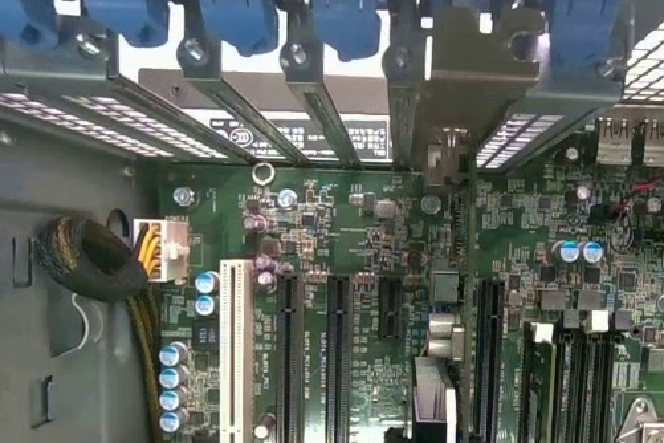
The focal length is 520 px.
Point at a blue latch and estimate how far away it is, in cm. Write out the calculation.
Pixel: (240, 7)
Opposite edges: (203, 15), (275, 3)
Span in the image = sqrt((275 - 203)^2 + (15 - 3)^2) = 73 px
Actual span: about 1.3 cm
Depth = focal length * actual span / span in the image = 520 * 1.3 / 73 = 9.3 cm
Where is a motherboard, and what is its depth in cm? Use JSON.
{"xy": [386, 232], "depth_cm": 21.3}
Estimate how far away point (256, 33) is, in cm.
9.3
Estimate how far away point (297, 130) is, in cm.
15.2
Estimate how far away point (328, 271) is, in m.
0.21
